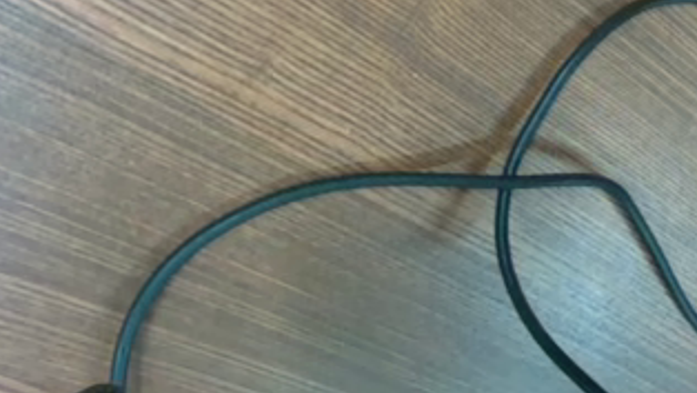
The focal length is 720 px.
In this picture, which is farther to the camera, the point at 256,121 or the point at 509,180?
the point at 509,180

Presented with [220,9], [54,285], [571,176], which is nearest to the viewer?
[220,9]

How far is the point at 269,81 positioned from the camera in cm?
26.3

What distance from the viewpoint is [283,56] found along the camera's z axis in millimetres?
262

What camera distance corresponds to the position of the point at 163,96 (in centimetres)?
25.9

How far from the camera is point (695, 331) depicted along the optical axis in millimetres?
343

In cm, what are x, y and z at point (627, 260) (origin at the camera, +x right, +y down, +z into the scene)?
(12.9, 3.0, 32.0)

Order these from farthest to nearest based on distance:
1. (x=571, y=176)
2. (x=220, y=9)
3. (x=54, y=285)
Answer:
1. (x=571, y=176)
2. (x=54, y=285)
3. (x=220, y=9)

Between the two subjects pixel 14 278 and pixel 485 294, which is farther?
pixel 485 294

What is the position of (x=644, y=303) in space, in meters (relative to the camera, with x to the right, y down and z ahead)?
(0.143, 0.052, 0.330)

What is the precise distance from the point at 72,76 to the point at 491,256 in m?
0.171

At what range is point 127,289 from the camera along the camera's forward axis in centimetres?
27.9

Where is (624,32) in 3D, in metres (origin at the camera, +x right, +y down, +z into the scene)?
(0.114, -0.068, 0.283)

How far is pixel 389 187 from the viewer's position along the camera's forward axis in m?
0.285

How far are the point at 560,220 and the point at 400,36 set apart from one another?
10.9 centimetres

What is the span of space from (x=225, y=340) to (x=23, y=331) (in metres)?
0.068

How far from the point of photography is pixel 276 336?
29.7 centimetres

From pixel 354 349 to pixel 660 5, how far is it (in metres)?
0.193

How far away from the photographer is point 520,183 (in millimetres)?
292

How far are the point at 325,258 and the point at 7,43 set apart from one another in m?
0.128

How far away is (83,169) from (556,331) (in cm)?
20.6

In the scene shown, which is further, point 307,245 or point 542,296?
point 542,296

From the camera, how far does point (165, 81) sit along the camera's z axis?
25.7cm
